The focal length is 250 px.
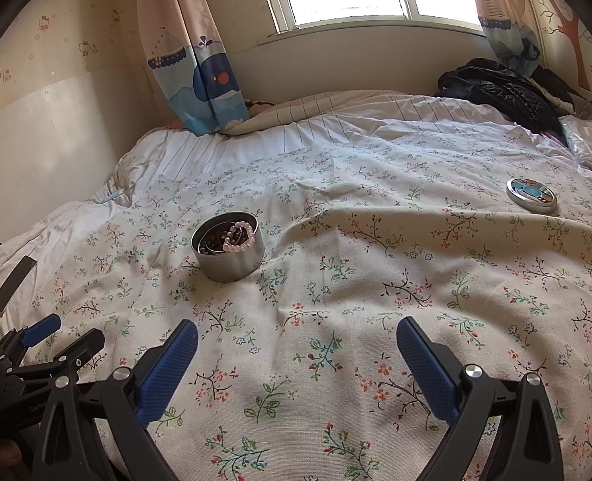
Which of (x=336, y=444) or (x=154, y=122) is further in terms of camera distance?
(x=154, y=122)

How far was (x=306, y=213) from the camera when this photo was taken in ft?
1.215

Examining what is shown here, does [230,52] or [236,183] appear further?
[230,52]

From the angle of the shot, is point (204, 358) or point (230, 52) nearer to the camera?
point (204, 358)

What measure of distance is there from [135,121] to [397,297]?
4.436 feet

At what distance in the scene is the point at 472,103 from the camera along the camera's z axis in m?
0.588

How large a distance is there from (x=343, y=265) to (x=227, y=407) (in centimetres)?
18.9

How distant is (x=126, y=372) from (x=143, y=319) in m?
0.248

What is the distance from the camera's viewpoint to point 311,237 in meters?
0.332

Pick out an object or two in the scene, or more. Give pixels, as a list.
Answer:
- pale pink bead bracelet [240,237]
- black phone [13,283]

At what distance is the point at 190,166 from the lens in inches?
30.69

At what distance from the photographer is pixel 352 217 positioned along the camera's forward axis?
0.304 m

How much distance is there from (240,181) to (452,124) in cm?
62.0

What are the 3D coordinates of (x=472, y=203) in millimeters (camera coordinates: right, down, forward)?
(249, -56, 279)

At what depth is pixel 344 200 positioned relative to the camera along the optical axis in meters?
0.363

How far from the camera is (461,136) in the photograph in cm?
49.1

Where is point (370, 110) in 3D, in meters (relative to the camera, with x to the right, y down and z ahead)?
(0.255, -0.454, 0.740)

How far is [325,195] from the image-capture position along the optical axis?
379mm
